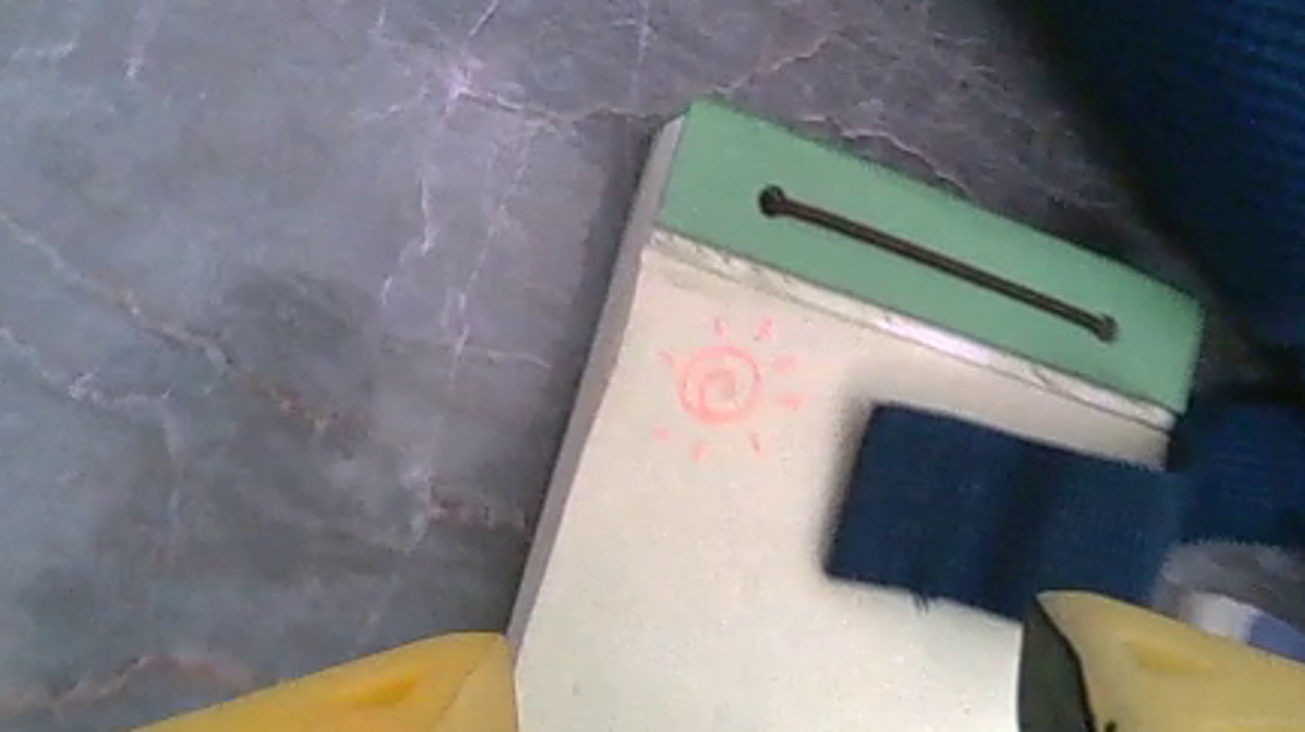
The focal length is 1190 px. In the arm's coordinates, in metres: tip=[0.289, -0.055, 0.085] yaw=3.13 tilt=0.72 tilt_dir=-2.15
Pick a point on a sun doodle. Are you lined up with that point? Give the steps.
Sun doodle: at (724, 381)
Where the gripper would land, going straight down: (569, 564)
Offset right in the image ≈ 0.021 m
Offset up in the image ≈ 0.022 m
Image right, in the arm's axes = (cos(yaw), sin(yaw)) = (cos(3.13), sin(3.13)) = (-1.000, 0.012)
Image up, in the arm's axes = (-sin(yaw), cos(yaw)) = (-0.012, -1.000)
Move = offset right × image right + offset up × image up = 0.021 × (-1.000, 0.012) + 0.022 × (-0.012, -1.000) = (-0.021, -0.022) m
Goal = tip + move = (0.289, -0.055) + (-0.021, -0.022) = (0.268, -0.077) m
Distance to move = √((-0.021)² + (-0.022)²) = 0.030 m
Lined up (within 0.02 m)? 0.030 ≥ 0.02, so no
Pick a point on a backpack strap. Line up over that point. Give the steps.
Backpack strap: at (1008, 507)
Where the gripper would land, going straight down: (569, 564)
Offset right in the image ≈ 0.059 m
Offset up in the image ≈ 0.005 m
Image right, in the arm's axes = (cos(yaw), sin(yaw)) = (cos(3.13), sin(3.13)) = (-1.000, 0.012)
Image up, in the arm's axes = (-sin(yaw), cos(yaw)) = (-0.012, -1.000)
Move = offset right × image right + offset up × image up = 0.059 × (-1.000, 0.012) + 0.005 × (-0.012, -1.000) = (-0.059, -0.004) m
Goal = tip + move = (0.289, -0.055) + (-0.059, -0.004) = (0.230, -0.059) m
Distance to move = √((-0.059)² + (-0.004)²) = 0.059 m
Lined up before the move (within 0.02 m)? 0.059 ≥ 0.02, so no
